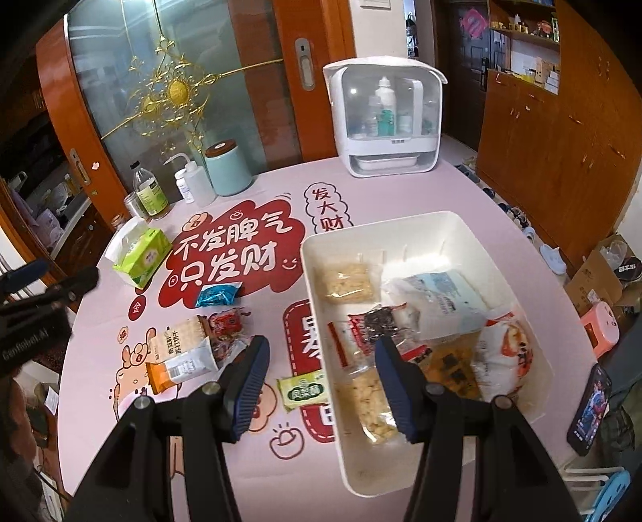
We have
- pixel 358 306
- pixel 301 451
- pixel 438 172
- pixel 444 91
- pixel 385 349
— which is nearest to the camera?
pixel 385 349

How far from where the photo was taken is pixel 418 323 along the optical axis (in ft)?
0.870

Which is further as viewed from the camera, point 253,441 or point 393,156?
point 393,156

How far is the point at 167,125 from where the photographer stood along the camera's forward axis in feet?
1.654

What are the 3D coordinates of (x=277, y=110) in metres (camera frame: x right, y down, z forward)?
(-0.127, -0.473, 0.574)

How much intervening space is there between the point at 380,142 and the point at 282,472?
0.623 m

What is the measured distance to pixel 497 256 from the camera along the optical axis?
1.234 ft

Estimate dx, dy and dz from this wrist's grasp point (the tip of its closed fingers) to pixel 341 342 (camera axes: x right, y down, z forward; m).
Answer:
(0.025, 0.050, 0.185)

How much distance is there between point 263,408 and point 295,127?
695 mm

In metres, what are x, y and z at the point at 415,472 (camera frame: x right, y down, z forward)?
(0.109, 0.227, 0.203)

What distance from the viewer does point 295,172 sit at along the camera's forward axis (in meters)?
0.640

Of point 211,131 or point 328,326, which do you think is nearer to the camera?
point 328,326

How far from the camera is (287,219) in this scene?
509 mm

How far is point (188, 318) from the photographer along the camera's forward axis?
1.245 ft

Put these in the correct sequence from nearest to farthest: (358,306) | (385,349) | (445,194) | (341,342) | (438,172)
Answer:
(385,349), (341,342), (358,306), (445,194), (438,172)

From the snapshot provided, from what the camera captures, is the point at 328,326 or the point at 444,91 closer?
the point at 328,326

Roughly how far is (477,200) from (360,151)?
0.303m

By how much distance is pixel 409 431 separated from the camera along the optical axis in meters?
0.066

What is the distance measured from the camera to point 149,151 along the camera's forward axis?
21.55 inches

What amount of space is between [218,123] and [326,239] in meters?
0.539

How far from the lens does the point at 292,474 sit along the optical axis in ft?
0.725

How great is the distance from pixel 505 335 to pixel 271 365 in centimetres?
28.7

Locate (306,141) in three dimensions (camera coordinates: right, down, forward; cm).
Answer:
(-4.4, -40.1, 65.0)

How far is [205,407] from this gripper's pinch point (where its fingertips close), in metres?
0.075

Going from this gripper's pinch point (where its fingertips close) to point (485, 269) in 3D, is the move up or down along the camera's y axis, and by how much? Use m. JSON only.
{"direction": "up", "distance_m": 0.047}

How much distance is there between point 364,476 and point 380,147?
1.969 feet

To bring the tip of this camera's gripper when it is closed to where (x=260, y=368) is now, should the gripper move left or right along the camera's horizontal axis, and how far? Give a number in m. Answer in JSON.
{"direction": "left", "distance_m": 0.029}
